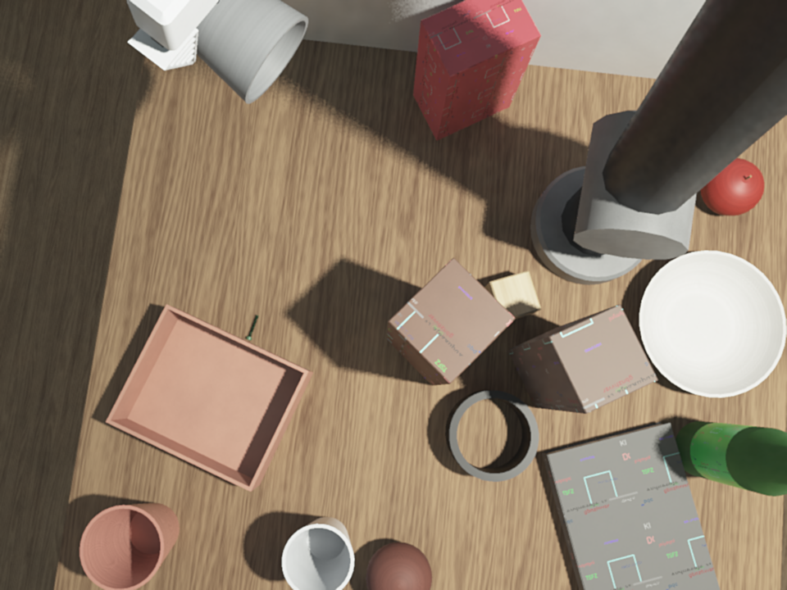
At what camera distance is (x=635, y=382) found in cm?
57.0

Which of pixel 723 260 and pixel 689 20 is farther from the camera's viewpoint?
pixel 723 260

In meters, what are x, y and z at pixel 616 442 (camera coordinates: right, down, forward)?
(0.234, 0.154, 0.729)

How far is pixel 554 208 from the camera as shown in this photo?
754 mm

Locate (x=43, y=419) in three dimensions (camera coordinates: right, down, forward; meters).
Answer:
(-0.764, 0.271, 1.517)

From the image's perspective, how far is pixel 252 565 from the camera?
0.733 m

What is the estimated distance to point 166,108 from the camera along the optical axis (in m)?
0.800

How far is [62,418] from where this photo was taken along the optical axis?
4.980ft

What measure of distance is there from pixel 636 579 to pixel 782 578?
1030 millimetres

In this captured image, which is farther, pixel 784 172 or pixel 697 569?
pixel 784 172

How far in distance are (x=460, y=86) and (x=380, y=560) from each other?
0.470m

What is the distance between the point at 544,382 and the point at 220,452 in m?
0.351

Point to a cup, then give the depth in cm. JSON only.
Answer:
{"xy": [319, 556], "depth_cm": 73.1}

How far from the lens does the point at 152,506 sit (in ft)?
2.282

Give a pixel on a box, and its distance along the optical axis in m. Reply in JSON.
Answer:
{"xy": [583, 363], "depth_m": 0.571}

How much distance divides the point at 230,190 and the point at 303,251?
0.360ft

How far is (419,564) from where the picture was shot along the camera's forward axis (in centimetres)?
68.3

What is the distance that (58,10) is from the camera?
164.7 centimetres
